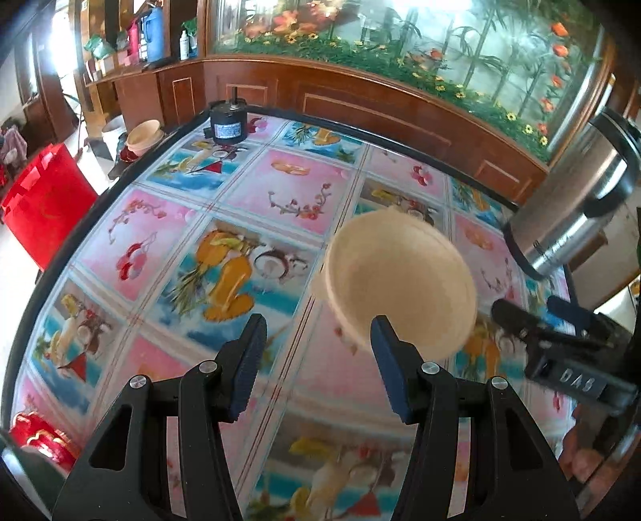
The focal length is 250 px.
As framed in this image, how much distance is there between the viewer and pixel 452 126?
2.642 ft

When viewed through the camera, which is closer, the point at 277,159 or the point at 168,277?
the point at 168,277

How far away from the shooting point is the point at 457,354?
0.207 m

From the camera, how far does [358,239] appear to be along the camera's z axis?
213 millimetres

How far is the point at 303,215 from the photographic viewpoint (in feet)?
0.890

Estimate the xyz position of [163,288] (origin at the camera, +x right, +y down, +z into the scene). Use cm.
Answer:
(-14.5, 2.5, 20.0)

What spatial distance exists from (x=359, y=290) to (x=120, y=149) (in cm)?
154.9

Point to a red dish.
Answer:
(36,437)

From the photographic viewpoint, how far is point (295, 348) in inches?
7.61

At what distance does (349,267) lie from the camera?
221 mm

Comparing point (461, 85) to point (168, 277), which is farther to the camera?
point (461, 85)

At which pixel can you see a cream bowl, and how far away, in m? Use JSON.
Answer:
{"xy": [396, 280], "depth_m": 0.240}

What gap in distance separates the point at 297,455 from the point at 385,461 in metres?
0.073

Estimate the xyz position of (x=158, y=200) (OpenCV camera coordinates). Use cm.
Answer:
(-19.7, -7.6, 25.5)

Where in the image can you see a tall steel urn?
(568, 200)

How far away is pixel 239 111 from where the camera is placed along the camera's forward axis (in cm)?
29.7

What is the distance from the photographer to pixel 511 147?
746 mm

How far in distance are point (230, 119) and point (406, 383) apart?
1.201 feet

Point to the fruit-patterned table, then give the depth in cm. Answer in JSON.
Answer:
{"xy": [160, 240], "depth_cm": 22.6}

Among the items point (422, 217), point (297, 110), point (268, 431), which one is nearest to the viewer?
point (268, 431)

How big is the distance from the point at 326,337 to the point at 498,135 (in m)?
1.122
